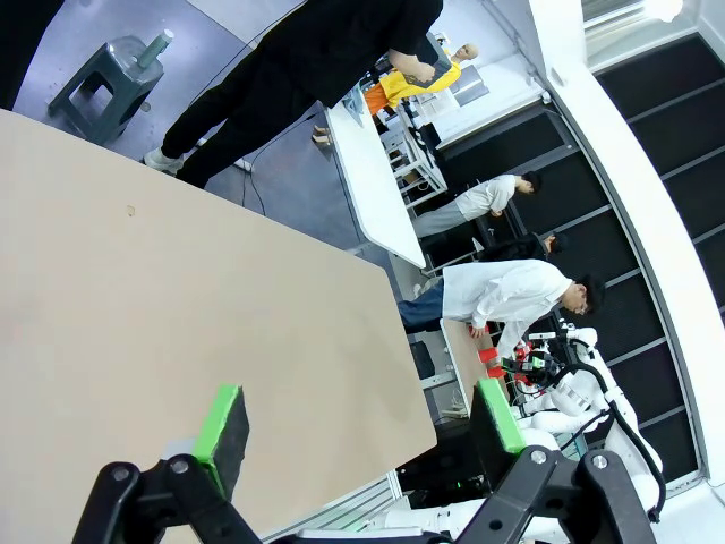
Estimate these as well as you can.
which nearer the point at x=521, y=287 vs the bare beige table @ x=170, y=316	bare beige table @ x=170, y=316
the point at x=674, y=209 depth value (m)	3.06
the point at x=596, y=24/the point at x=127, y=125 closer to camera	point at x=127, y=125
